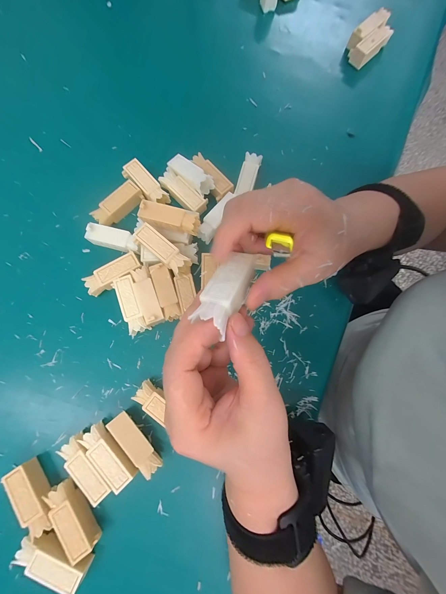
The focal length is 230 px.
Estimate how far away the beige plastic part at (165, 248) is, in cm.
24.4
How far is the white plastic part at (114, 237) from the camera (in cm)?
26.4
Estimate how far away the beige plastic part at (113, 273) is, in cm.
25.7
